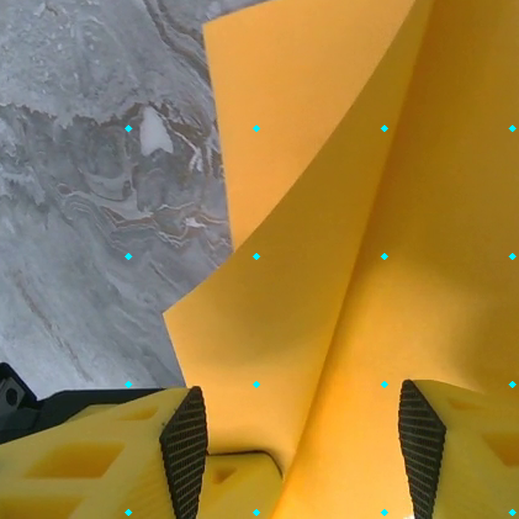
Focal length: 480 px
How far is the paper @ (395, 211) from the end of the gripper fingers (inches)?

1.8 inches.

